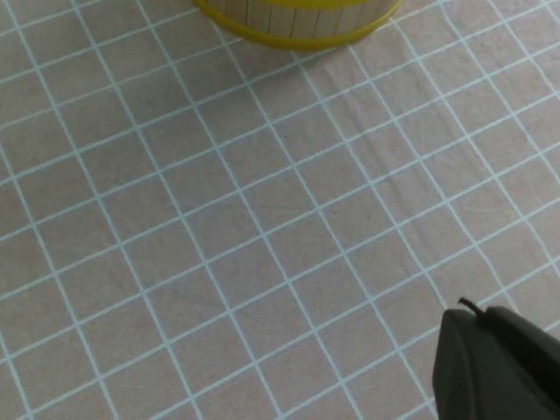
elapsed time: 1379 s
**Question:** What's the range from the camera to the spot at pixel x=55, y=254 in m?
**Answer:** 0.376

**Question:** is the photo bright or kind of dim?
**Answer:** it's kind of dim, with soft, muted lighting.

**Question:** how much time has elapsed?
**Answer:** 1379 seconds have elapsed.

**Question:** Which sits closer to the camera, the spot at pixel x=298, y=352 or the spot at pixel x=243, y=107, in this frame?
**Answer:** spot at pixel x=298, y=352

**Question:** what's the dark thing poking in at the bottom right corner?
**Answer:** part of the gripper

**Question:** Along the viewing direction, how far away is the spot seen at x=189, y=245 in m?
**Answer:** 0.391

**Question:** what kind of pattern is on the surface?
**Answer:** it has a grid of pale lines crossing over a beige-pink background.

